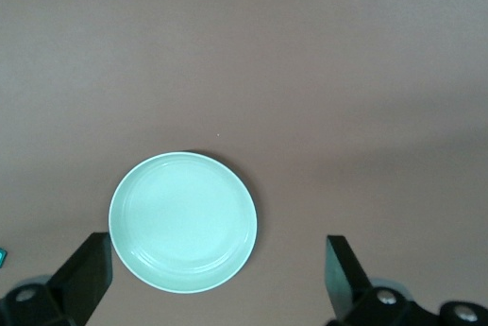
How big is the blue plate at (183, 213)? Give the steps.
Real span ≈ 19.9 cm
Opposite edges: (109, 222), (256, 222)
Span in pixels = 256 - 109 = 147 px
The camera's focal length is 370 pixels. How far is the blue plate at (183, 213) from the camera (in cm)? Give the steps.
Distance = focal length × real span / span in pixels = 370 × 19.9 / 147 = 50.1 cm
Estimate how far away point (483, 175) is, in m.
0.486
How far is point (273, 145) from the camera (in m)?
0.495
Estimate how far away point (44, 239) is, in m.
0.524
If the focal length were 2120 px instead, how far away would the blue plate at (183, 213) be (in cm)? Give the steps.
Distance = focal length × real span / span in pixels = 2120 × 19.9 / 147 = 287.0 cm
